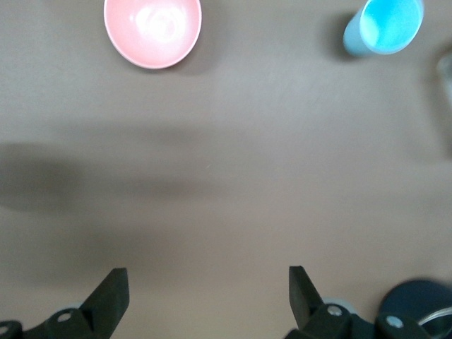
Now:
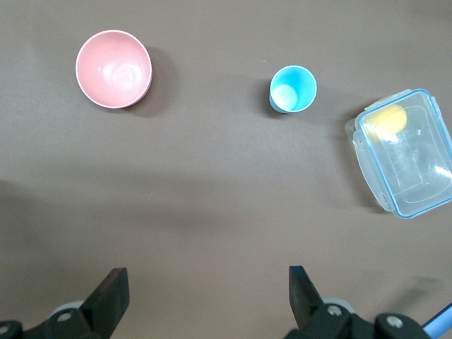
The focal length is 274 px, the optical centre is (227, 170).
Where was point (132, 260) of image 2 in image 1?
[193, 237]
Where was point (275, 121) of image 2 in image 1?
[350, 66]
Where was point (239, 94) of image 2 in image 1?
[305, 35]
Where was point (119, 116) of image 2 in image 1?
[161, 77]
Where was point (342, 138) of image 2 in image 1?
[431, 80]
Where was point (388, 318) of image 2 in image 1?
on the gripper
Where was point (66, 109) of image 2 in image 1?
[96, 74]
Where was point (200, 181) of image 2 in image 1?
[263, 146]
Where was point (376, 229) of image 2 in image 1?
out of view
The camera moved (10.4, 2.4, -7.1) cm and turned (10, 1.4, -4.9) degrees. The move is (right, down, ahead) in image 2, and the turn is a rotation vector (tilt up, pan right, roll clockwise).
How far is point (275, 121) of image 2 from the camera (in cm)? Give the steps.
Same point in image 1: (350, 66)
Lens distortion: small
Corrected for the turn = (350, 66) rotated by (-10, -1.4, 4.9) degrees = (343, 128)
Shift in x = 343 - 275 = 68 px
Pixels from centre = 343 - 227 = 116 px
Depth = (focal length · move right - pixels from centre · move ahead) / shift = (274 · 10.4 - 116 · (-7.1)) / 68 = (2849.6 - (-823.6)) / 68 = 3673.2 / 68 = 54.0 cm
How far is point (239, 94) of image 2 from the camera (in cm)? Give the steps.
Same point in image 1: (305, 35)
Lens distortion: small
Corrected for the turn = (305, 35) rotated by (-10, -1.4, 4.9) degrees = (302, 97)
Shift in x = 302 - 239 = 63 px
Pixels from centre = 302 - 227 = 75 px
Depth = (focal length · move right - pixels from centre · move ahead) / shift = (274 · 10.4 - 75 · (-7.1)) / 63 = (2849.6 - (-532.5)) / 63 = 3382.1 / 63 = 53.7 cm
